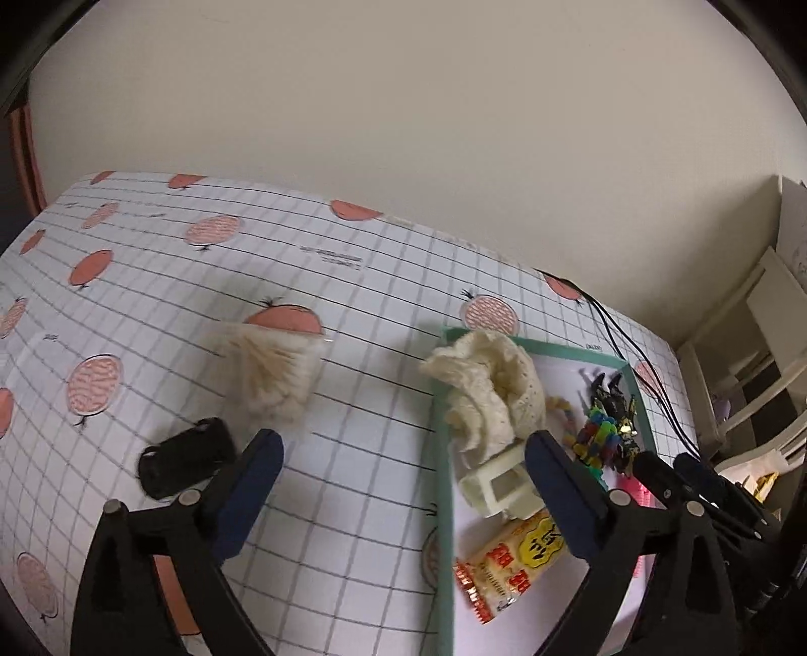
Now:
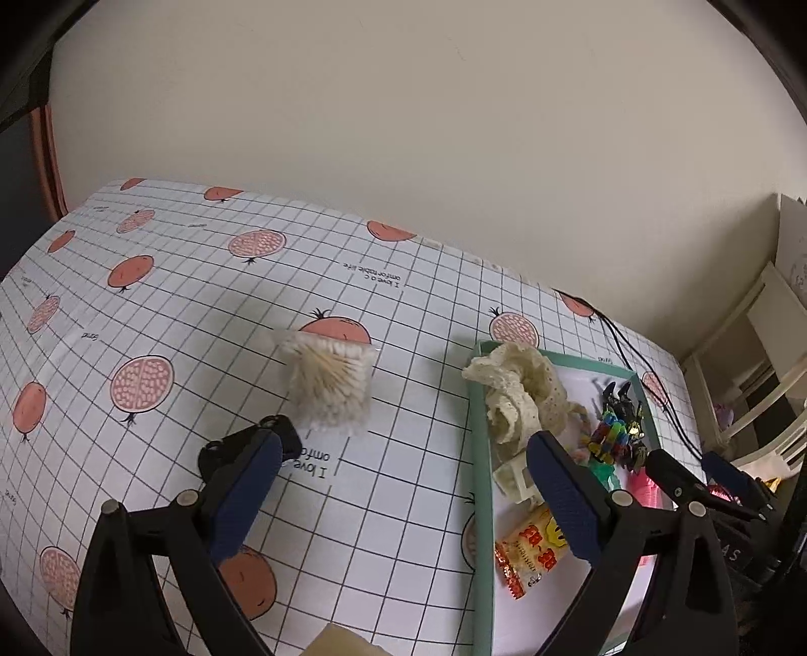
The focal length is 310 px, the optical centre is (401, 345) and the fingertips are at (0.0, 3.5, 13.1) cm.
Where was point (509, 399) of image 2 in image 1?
[471, 401]
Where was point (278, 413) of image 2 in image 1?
[214, 414]
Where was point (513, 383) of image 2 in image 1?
[477, 381]
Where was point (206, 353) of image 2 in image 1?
[152, 351]
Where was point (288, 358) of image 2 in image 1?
[230, 353]
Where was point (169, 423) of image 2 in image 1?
[116, 426]
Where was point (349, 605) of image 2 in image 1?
[297, 625]
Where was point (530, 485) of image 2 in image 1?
[504, 496]
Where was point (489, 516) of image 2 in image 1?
[450, 533]
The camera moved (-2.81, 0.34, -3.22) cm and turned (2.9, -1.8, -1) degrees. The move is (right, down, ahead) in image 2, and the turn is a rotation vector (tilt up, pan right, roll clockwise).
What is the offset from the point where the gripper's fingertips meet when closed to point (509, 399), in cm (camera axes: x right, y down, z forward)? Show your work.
Same point in image 1: (471, 401)
Lens distortion: too large to triangulate
Depth ≈ 19.0 cm
Right of the camera ≈ 7.0 cm
Down from the camera ≈ 3.5 cm
From the fingertips = (right, down, depth) - fingertips = (7.0, 3.5, 19.0) - (0.0, 3.5, 13.1) = (7.0, 0.0, 5.9) cm
Between the fingers? no
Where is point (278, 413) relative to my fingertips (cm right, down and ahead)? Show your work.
Same point in image 1: (214, 414)
Lens distortion: too large to triangulate
Depth ≈ 22.2 cm
Right of the camera ≈ -9.4 cm
Down from the camera ≈ 5.2 cm
From the fingertips = (right, down, depth) - fingertips = (-9.4, 5.2, 22.2) - (0.0, 3.5, 13.1) = (-9.4, 1.7, 9.1) cm
Between the fingers? no
